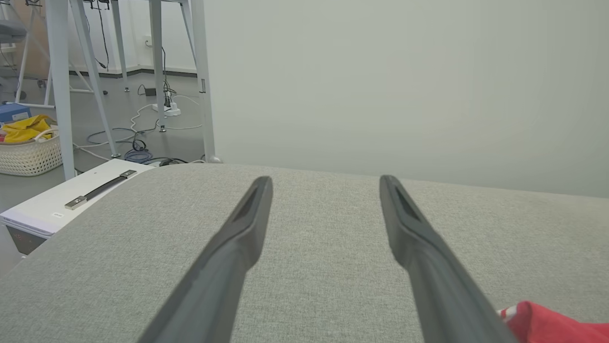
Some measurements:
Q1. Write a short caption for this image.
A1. Gripper over a mostly bare grey surface

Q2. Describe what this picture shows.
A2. Two dark gripper fingers reach over a grey fabric-like surface with a bit of red cloth at the lower right, while a pale panel, table legs, cables and a basket appear behind.

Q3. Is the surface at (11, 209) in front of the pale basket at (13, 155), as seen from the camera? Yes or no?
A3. yes

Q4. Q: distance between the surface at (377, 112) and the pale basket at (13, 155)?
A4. 52.1 inches

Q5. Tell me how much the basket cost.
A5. Can't tell from the photo.

